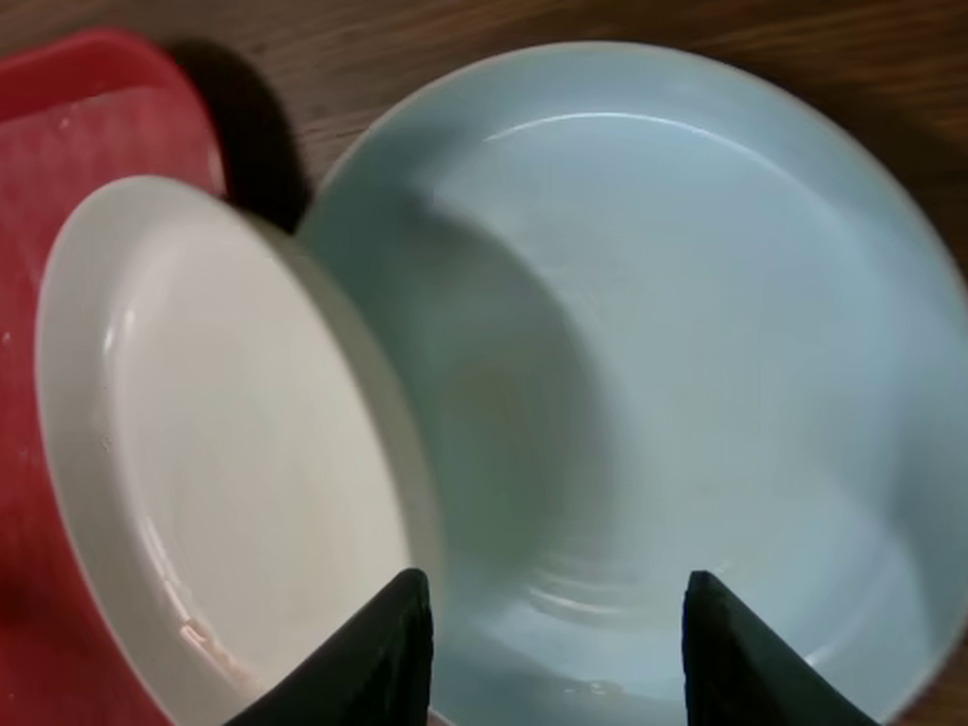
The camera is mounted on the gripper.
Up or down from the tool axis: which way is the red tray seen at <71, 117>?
up
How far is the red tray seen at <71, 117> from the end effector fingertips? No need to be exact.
0.25 meters
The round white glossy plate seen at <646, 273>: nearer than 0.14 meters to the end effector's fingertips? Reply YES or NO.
YES
